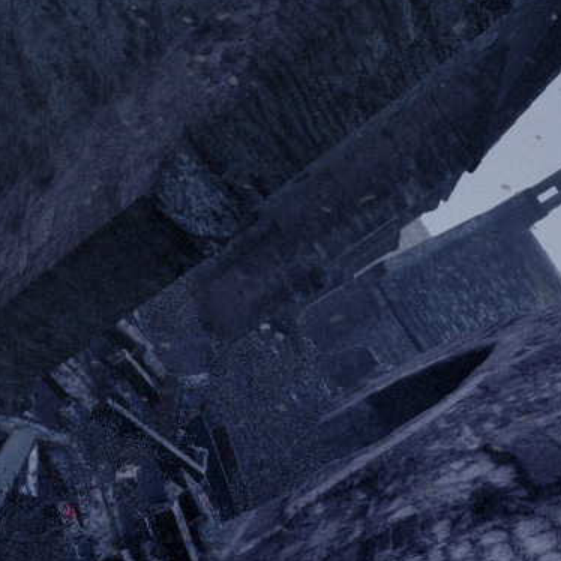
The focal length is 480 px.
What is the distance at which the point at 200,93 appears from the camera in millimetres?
3065

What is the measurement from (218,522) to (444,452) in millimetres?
2514

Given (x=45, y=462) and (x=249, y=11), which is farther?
(x=45, y=462)

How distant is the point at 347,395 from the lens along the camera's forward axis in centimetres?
1268

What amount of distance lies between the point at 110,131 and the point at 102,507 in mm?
2886

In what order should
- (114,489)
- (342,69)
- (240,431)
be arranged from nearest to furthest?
(342,69), (114,489), (240,431)

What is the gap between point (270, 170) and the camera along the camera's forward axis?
10.00 feet

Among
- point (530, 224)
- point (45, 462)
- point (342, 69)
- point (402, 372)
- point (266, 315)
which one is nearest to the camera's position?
point (342, 69)

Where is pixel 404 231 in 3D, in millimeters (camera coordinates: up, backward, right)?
(4393, -45244, 11359)

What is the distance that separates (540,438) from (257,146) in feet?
7.30

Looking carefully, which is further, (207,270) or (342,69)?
(207,270)

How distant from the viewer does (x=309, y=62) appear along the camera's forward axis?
272cm

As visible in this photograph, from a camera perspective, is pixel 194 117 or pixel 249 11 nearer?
pixel 194 117

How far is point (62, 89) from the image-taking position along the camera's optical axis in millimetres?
4019

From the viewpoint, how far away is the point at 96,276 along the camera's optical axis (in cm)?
295

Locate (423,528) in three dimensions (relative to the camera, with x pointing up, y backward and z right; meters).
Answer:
(-1.17, -2.24, 0.67)

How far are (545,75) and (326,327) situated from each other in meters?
9.23

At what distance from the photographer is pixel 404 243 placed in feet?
146

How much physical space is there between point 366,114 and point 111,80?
219 cm

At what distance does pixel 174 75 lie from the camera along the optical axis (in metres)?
3.42

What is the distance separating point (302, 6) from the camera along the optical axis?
9.74ft

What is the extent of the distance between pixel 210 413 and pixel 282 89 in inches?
151

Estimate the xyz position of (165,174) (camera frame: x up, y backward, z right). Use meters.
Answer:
(0.59, -2.70, -0.65)
